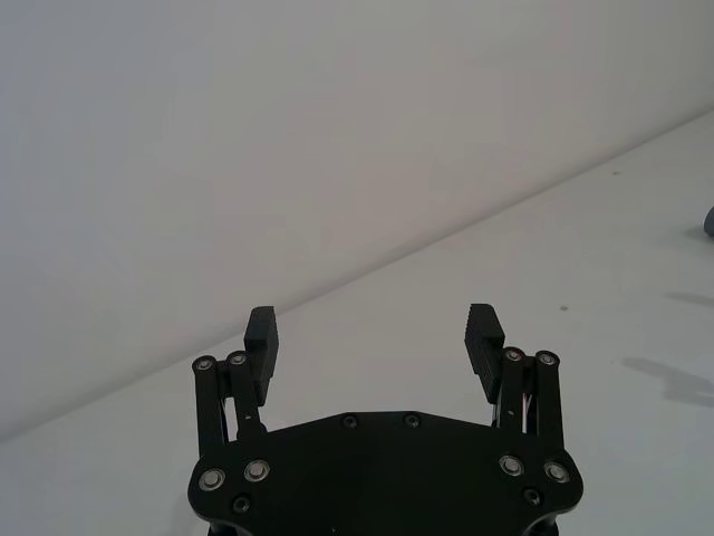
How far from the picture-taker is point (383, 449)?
0.341 ft

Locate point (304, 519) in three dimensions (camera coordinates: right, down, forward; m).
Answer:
(-0.011, 0.051, 0.089)

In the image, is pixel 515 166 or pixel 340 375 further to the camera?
pixel 515 166

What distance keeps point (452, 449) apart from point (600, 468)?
18.3cm

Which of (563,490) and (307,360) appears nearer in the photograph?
(563,490)

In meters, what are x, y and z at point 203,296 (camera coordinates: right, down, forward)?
(-0.134, 0.023, 0.385)

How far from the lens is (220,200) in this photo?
0.358 metres

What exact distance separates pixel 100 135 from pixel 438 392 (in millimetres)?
296

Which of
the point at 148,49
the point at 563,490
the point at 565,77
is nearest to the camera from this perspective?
the point at 563,490

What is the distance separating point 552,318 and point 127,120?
0.344m

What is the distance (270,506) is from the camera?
0.092 metres

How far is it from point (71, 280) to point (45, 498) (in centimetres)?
15.9

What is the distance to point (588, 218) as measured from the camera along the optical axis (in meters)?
0.424

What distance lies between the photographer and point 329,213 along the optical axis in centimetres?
39.8

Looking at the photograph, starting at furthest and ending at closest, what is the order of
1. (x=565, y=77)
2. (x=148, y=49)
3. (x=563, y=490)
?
(x=565, y=77), (x=148, y=49), (x=563, y=490)

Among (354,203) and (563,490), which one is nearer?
(563,490)

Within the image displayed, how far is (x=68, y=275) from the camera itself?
33.7 centimetres

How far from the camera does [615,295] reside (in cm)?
33.8

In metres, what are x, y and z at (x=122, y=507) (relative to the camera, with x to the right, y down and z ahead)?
(-0.161, 0.164, 0.299)

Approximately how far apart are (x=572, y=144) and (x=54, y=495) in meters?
0.586

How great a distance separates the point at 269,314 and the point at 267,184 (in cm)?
22.7

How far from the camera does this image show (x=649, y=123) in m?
0.539

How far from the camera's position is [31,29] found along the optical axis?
0.903 ft
